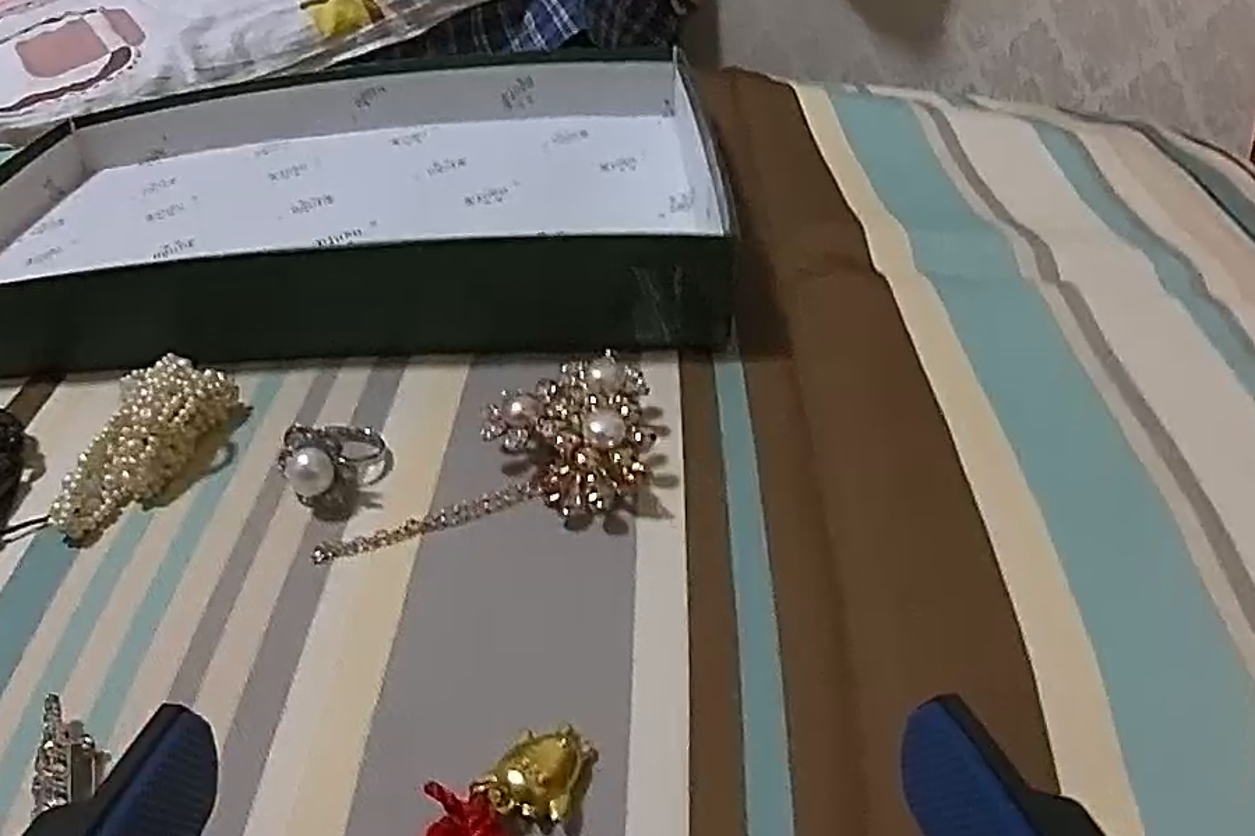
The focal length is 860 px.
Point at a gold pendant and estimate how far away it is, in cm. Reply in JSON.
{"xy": [539, 773], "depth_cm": 13.1}
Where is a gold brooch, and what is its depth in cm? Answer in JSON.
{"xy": [587, 430], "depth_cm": 18.2}
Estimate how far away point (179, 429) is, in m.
0.20
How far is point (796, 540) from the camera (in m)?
0.17
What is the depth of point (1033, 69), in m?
0.69
